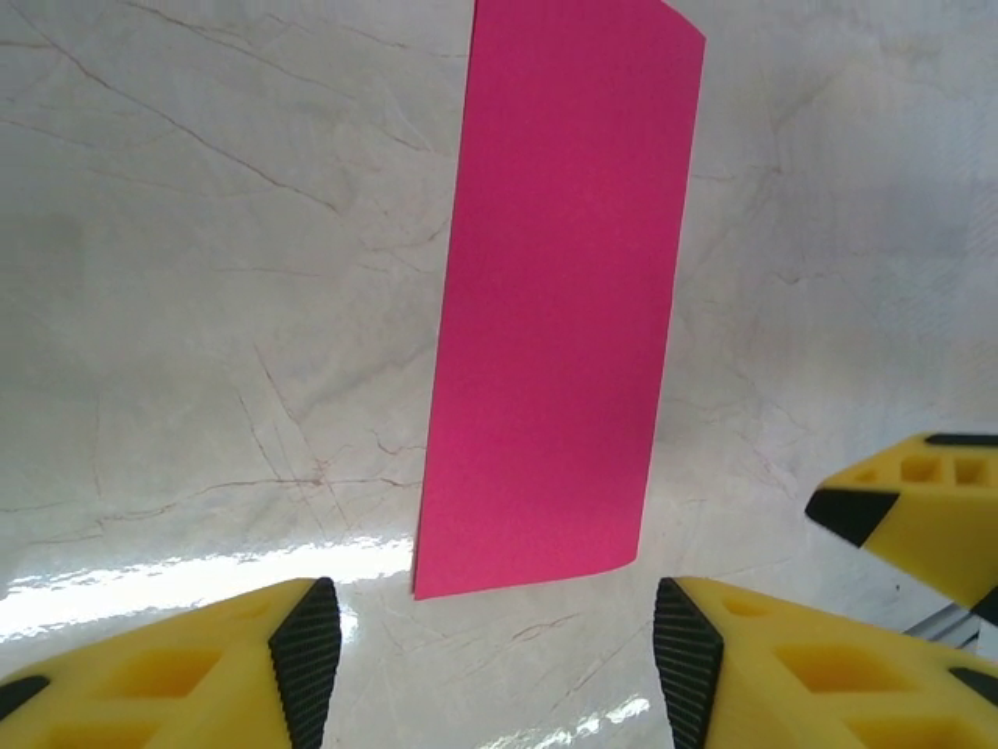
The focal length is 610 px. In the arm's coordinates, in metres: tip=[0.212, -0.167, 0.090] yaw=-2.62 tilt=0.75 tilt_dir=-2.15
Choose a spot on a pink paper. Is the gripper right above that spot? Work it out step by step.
Pink paper: at (580, 110)
Going straight down, the gripper lands at: (295, 487)
Offset right in the image ≈ 0.095 m
Offset up in the image ≈ 0.103 m
Image right, in the arm's axes = (cos(yaw), sin(yaw)) = (cos(-2.62), sin(-2.62)) = (-0.867, -0.498)
Image up, in the arm's axes = (-sin(yaw), cos(yaw)) = (0.498, -0.867)
Move = offset right × image right + offset up × image up = 0.095 × (-0.867, -0.498) + 0.103 × (0.498, -0.867) = (-0.031, -0.137) m
New position = tip + move = (0.212, -0.167) + (-0.031, -0.137) = (0.181, -0.304) m
Length of the move = √((-0.031)² + (-0.137)²) = 0.140 m
Lined up (within 0.02 m)? 0.140 ≥ 0.02, so no
